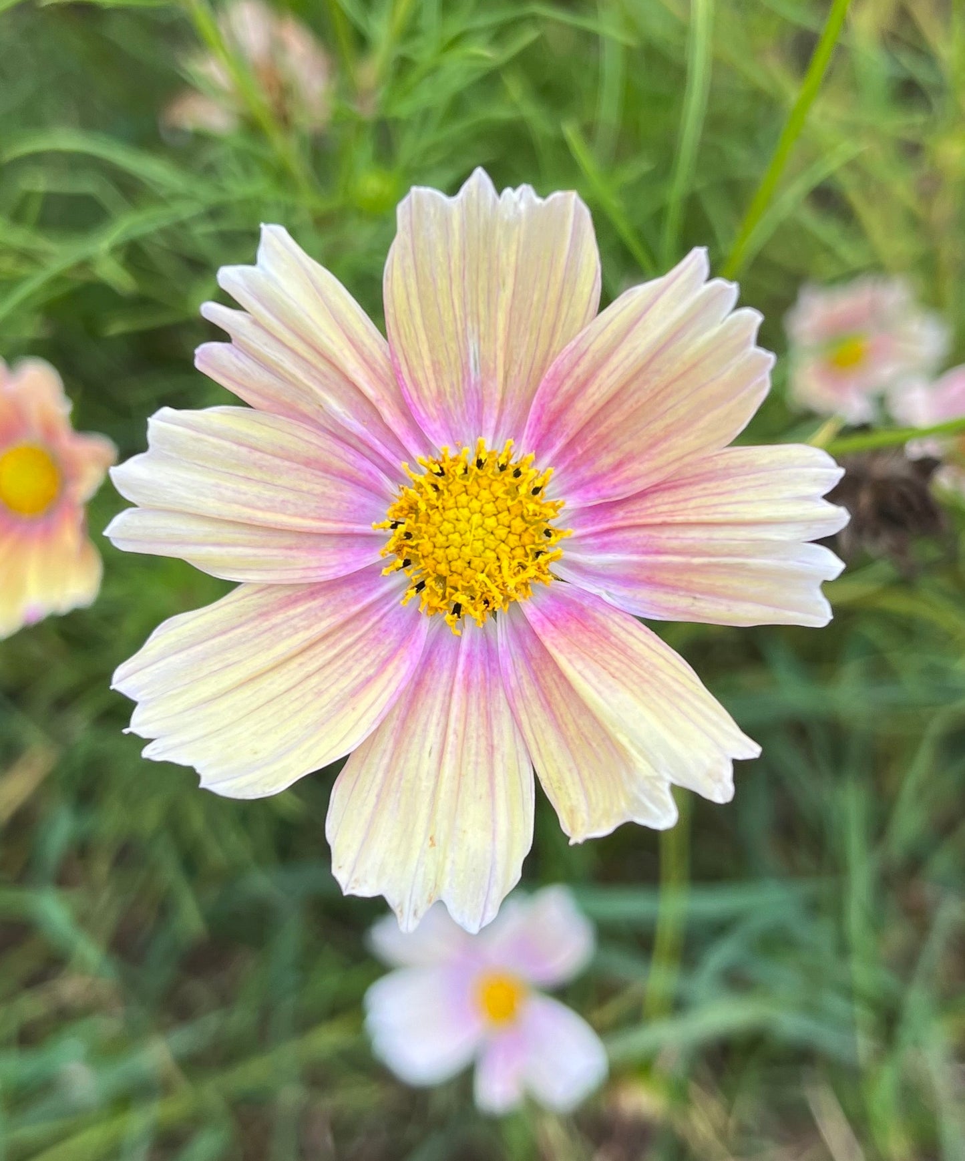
How wide is the cosmos flower at pixel 468,542 where the fingers would close on it? Measure in inches. Leave out the unit. 2.5
Tell me the distance from the camera to the disc floret at pixel 473,532. Measure in inches. Leave out the unit. 5.1
What does the disc floret at pixel 473,532 measure across? Measure in inches. Leave out the unit. 0.7
How long is the flower petal at pixel 439,791 please? Measure in inches. Leave out the unit. 1.1
